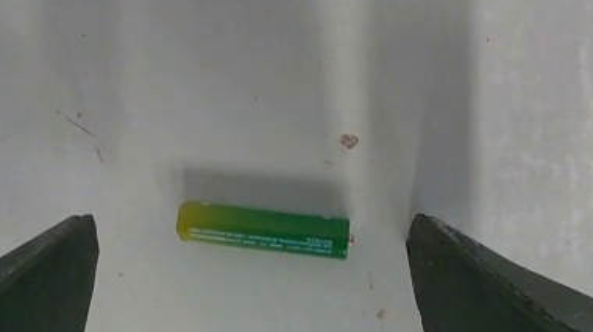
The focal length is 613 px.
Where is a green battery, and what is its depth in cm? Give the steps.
Pixel: (264, 229)
Edge pixels: (177, 218), (352, 240)
Size in pixels = sqrt((352 - 177)^2 + (240 - 218)^2) = 176 px
Real size ≈ 4.5 cm
Distance = focal length * real size / size in pixels = 613 * 4.5 / 176 = 15.7 cm
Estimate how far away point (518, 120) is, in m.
0.14
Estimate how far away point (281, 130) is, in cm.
15.1
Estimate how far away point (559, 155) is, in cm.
14.0
